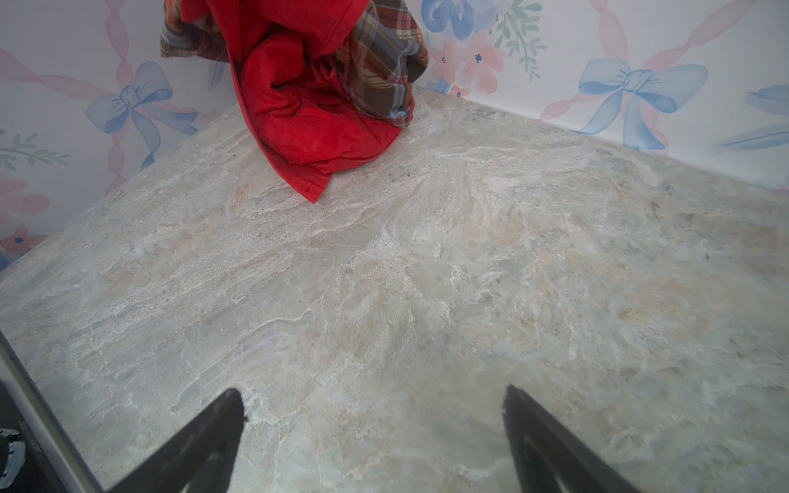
How close are the fingertips to the red cloth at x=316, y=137, distance-wise (inches)?
14.6 in.

How close are the fingertips to the plaid shirt at x=379, y=58, distance-wise (inches)?
16.4 in.

